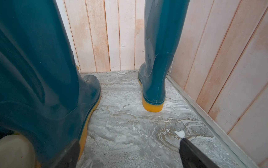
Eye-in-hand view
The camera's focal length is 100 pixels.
| distance from camera to the spot at (207, 49) | 33.6 cm |
| distant one of the marble floor at (132, 122), the spot at (115, 82) | the spot at (115, 82) |
| estimated depth of the spot at (249, 123) | 24.3 cm |
